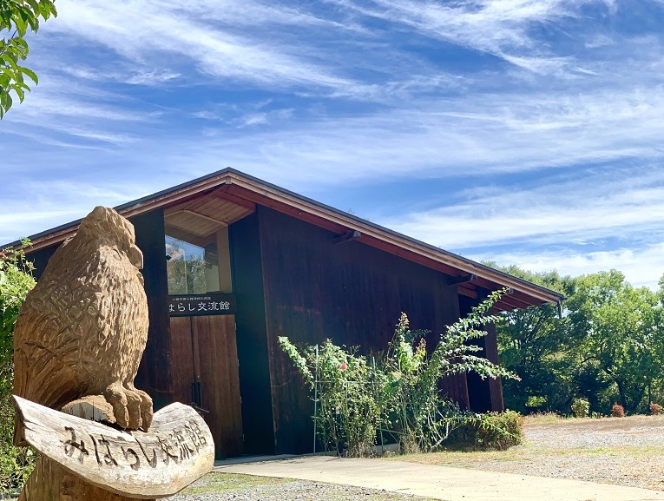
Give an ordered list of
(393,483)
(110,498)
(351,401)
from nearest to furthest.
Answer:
(110,498)
(393,483)
(351,401)

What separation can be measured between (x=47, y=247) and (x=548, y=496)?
28.1ft

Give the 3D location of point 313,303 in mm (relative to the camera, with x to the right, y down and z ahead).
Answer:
(-334, 969, 15188)

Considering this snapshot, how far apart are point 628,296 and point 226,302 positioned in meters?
29.9

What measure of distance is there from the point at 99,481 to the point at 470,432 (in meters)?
11.2

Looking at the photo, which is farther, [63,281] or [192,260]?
[192,260]

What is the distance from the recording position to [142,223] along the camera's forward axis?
1380cm

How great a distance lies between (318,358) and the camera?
13875 millimetres

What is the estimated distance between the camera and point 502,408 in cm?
1723

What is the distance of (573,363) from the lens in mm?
35188

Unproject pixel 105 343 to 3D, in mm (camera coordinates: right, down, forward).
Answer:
(-1168, 479, 4281)

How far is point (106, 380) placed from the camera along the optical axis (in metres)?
4.27

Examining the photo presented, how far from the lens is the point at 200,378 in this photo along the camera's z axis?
14.5 metres

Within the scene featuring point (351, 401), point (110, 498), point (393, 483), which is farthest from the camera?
point (351, 401)

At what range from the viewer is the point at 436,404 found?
48.6 feet

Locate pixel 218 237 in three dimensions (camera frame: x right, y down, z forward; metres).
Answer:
(-2.10, -0.24, 15.34)

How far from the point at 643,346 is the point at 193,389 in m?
27.1

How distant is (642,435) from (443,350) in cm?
454

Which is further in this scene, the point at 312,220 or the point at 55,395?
the point at 312,220

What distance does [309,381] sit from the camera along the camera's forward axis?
13.8 m

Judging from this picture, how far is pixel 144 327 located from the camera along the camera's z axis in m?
4.68

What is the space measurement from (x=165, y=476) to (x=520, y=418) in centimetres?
1119

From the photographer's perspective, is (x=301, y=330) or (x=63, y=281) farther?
(x=301, y=330)
